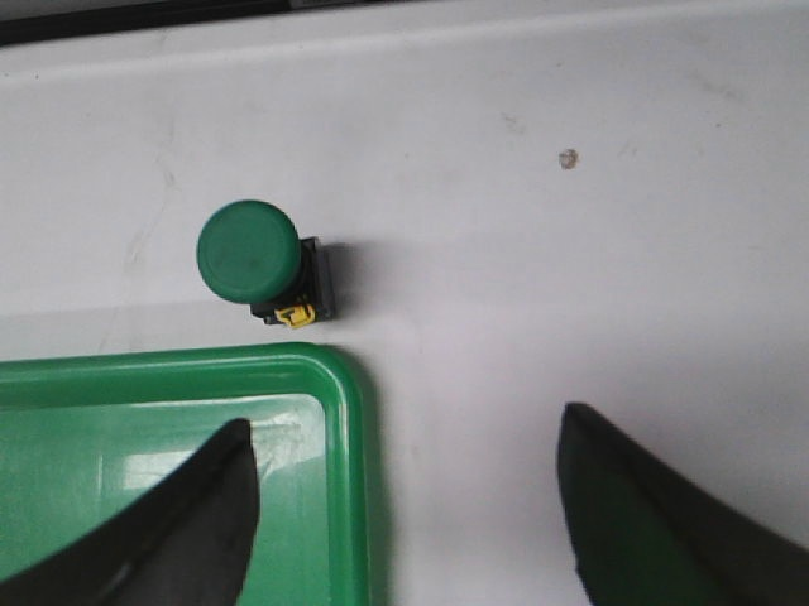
Question: In this image, would the green button be right or left of the green tray at <94, 428>?
Answer: right

Question: Hey, can you tell me if the green button is wider than 7 cm? Write 1 for yes and 0 for no.
Answer: 0

Question: To place the green button at the green tray at <94, 428>, would a person move it down or up in the picture?
Answer: down

